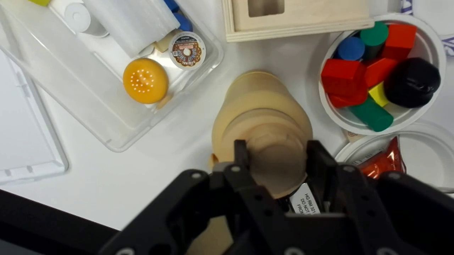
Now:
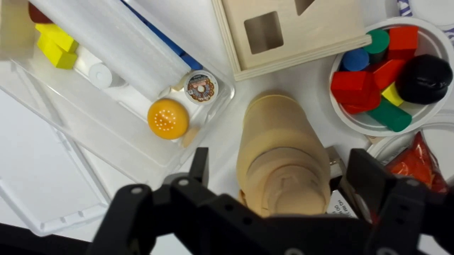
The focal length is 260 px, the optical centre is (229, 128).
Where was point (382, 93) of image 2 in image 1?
[369, 91]
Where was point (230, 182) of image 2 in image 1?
[201, 157]
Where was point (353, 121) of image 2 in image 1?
[336, 114]
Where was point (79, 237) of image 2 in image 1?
[26, 196]
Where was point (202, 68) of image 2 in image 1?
[192, 29]
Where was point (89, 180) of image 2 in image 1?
[46, 134]
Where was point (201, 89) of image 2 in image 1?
[187, 52]
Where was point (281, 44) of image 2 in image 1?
[282, 11]
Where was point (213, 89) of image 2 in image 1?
[200, 54]
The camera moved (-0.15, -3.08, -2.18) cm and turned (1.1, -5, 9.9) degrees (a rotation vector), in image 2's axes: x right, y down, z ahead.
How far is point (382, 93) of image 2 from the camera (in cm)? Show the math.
In image 1: (369, 91)
Lens distortion: small
With the camera's turn undone = (369, 91) rotated by (-1.1, 5, -9.9) degrees = (390, 68)
Shift in y = 68 - 93 = -25 px
Pixels from centre = 68 - 128 = -60 px
Depth = (focal length * move down - pixels from centre * move ahead) / shift = (260 * (-3.08) - (-60) * (-2.18)) / (-25) = (-800.8 - 130.8) / (-25) = -931.6 / (-25) = 37.3 cm
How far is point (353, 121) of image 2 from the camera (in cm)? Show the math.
In image 1: (336, 114)
Lens distortion: small
With the camera's turn undone = (336, 114) rotated by (-1.1, 5, -9.9) degrees = (359, 98)
Shift in y = 98 - 121 = -23 px
Pixels from centre = 98 - 128 = -30 px
Depth = (focal length * move down - pixels from centre * move ahead) / shift = (260 * (-3.08) - (-30) * (-2.18)) / (-23) = (-800.8 - 65.4) / (-23) = -866.2 / (-23) = 37.7 cm
